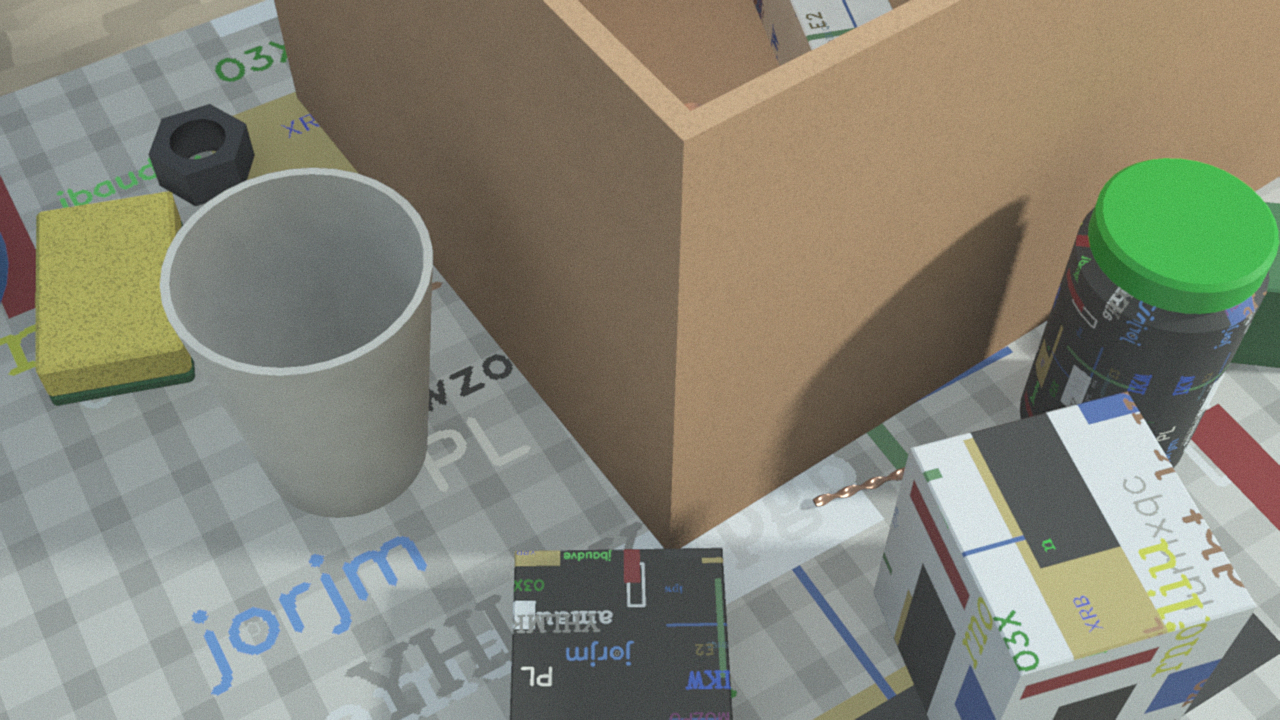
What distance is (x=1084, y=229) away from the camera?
54.3 cm

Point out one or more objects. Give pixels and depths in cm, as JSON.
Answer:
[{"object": "jar", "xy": [1156, 296], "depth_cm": 51.2}, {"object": "box", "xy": [1056, 573], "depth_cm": 47.1}]

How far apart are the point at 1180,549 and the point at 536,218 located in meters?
0.23

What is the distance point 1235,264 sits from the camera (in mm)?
510

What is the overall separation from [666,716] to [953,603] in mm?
103

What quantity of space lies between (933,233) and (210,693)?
30.1 centimetres

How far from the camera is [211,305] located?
557 millimetres

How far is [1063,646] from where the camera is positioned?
17.97 inches

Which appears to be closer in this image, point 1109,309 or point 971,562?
point 971,562

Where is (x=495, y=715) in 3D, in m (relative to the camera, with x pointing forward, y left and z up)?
(0.548, 0.051, -0.125)

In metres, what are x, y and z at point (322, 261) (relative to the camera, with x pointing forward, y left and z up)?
(0.581, 0.119, 0.037)

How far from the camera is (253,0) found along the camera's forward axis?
1847 mm

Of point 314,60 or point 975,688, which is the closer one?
point 975,688

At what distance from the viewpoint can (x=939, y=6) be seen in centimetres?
44.2

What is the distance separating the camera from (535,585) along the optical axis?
21.59 inches

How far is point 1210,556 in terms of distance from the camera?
47.4 cm

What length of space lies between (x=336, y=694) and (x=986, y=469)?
0.24m
